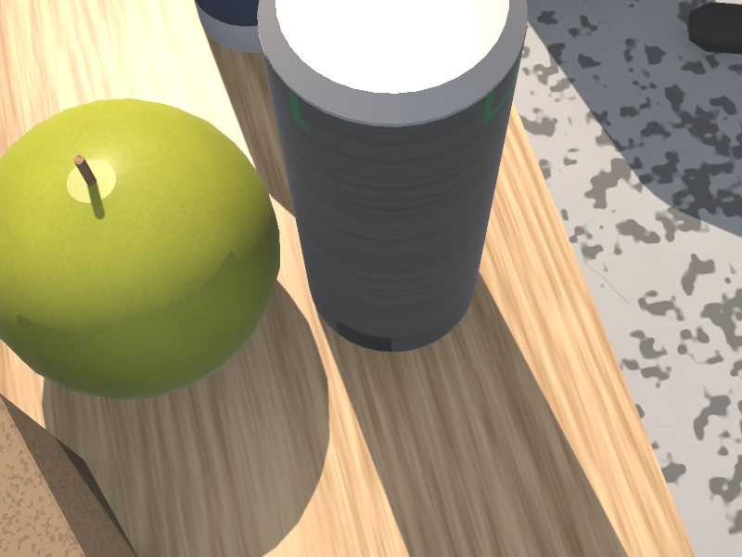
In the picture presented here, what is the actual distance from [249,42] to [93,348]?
0.14 m

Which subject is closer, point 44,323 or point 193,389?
point 44,323

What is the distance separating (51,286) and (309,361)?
9.0 centimetres

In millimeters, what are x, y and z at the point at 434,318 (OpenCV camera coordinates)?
(18, 12, 274)

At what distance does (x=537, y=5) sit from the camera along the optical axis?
0.35 metres

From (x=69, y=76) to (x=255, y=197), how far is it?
0.412 ft

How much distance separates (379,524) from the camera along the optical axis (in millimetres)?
275

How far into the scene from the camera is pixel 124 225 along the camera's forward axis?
23.1cm

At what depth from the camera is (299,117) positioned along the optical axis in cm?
18.9

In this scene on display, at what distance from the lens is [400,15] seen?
0.18m

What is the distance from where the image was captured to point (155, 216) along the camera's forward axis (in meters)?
0.23

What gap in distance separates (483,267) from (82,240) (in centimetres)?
13.1

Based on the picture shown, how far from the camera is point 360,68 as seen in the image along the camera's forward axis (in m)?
0.18

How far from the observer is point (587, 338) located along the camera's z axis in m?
0.30

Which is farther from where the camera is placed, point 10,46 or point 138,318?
point 10,46

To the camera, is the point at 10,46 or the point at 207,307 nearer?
the point at 207,307

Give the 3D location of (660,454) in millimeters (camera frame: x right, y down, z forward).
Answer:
(86, 52, 283)
